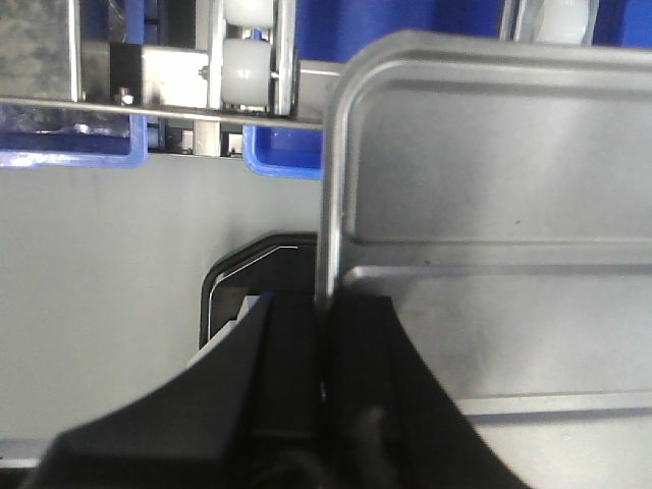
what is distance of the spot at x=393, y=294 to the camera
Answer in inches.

Approx. 5.3 in

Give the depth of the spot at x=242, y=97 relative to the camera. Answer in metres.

Approx. 0.230 m

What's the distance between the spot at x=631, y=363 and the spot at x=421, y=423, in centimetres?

Approx. 12.1 cm

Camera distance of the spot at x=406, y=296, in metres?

Approx. 0.136 m

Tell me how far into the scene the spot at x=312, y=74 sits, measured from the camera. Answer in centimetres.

Approx. 23.8 cm

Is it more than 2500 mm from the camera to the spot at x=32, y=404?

No

